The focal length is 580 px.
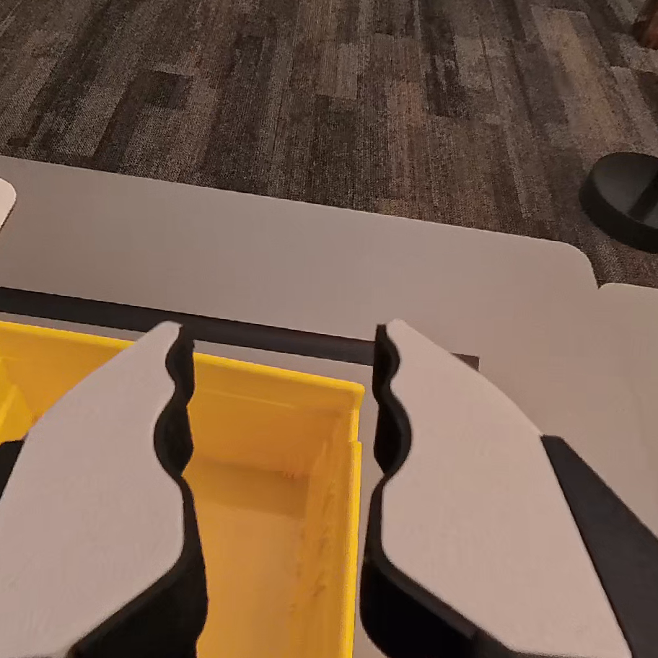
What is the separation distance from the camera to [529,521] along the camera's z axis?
79 millimetres

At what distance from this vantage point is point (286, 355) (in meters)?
0.45

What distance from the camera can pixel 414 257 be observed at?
538mm

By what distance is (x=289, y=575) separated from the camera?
0.34m

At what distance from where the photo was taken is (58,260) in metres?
0.47

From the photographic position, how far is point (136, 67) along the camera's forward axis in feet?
6.46

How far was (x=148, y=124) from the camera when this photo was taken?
1783 millimetres

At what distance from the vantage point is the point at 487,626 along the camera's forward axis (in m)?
0.07

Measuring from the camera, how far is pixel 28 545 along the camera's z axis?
71 millimetres
